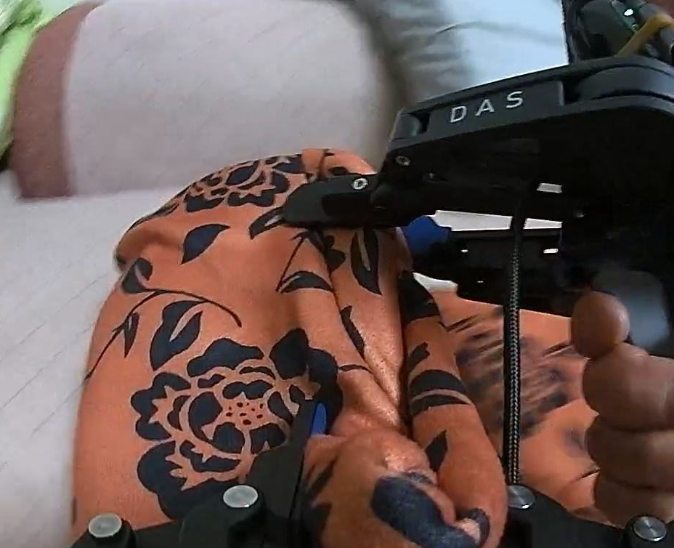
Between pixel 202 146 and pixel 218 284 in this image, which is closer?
pixel 218 284

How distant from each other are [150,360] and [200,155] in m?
0.415

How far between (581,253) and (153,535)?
0.136 meters

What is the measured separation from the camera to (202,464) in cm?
11.6

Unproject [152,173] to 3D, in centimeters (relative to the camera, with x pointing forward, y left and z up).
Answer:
(48.9, 22.0, 12.0)

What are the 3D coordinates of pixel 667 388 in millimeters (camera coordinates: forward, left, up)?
(90, -87, -30)

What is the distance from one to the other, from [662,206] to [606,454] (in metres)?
0.075

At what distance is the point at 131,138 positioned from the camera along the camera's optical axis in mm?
465

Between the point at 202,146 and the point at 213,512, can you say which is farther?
the point at 202,146

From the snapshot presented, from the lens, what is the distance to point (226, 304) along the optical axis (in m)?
0.147

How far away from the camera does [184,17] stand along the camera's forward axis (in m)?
0.476

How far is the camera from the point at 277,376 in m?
0.137

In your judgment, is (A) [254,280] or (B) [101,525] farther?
(A) [254,280]

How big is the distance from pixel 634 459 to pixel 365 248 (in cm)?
11.2

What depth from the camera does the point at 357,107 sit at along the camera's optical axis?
53.5 cm

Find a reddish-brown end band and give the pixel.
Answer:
[46,109]

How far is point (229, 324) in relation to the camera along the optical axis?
0.144 metres

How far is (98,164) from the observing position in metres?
0.461
